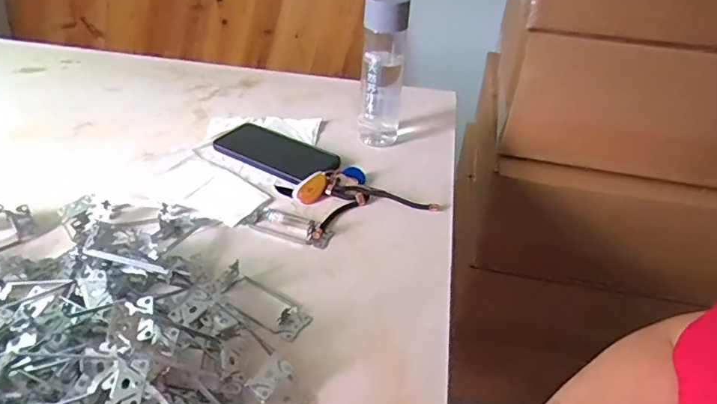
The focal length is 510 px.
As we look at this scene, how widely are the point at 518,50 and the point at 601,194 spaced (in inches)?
10.20

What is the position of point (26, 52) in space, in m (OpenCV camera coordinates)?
(-0.573, -0.259, 0.869)

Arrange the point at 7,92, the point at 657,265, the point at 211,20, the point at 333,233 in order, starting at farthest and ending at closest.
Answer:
1. the point at 211,20
2. the point at 657,265
3. the point at 7,92
4. the point at 333,233

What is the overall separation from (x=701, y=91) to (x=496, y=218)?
347mm

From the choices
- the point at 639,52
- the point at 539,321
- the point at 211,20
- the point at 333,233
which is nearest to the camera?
the point at 333,233

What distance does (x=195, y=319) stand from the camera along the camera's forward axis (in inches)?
16.13

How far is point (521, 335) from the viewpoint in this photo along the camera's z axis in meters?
1.012

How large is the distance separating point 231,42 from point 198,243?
3.650 ft

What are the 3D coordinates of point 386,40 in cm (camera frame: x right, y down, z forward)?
(3.5, -20.4, 64.0)

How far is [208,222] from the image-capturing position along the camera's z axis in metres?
0.558

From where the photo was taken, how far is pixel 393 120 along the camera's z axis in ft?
2.431

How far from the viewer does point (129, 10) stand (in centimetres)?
144.2

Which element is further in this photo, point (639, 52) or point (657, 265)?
point (657, 265)

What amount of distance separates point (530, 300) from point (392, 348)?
1.991ft

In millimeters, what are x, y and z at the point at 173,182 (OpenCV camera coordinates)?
(-221, -23, 604)

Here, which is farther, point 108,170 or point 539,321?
point 539,321

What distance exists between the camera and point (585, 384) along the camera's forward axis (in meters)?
0.348

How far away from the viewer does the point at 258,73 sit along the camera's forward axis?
85.6cm

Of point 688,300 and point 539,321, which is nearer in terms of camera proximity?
point 688,300

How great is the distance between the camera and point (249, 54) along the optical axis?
5.044ft

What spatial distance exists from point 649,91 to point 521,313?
1.511 feet

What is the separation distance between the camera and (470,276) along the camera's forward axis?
97.0cm

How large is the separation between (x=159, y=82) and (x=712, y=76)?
839 mm
